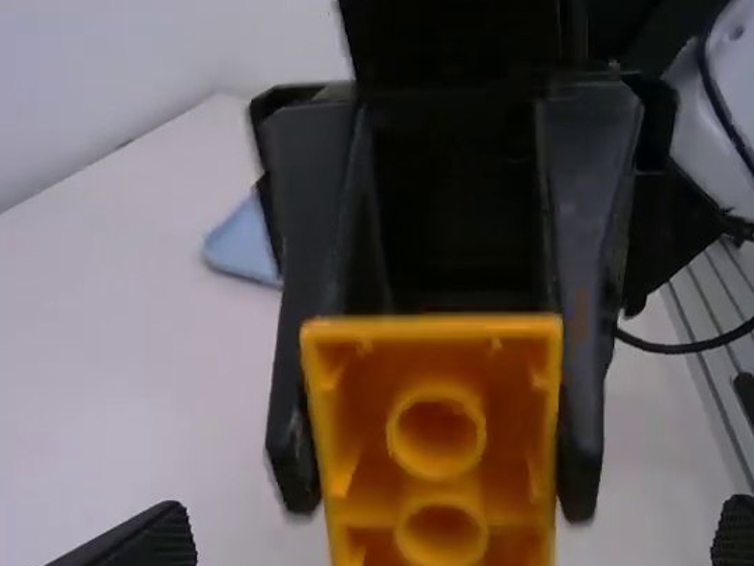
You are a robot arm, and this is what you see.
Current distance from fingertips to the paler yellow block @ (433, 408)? 3.3 cm
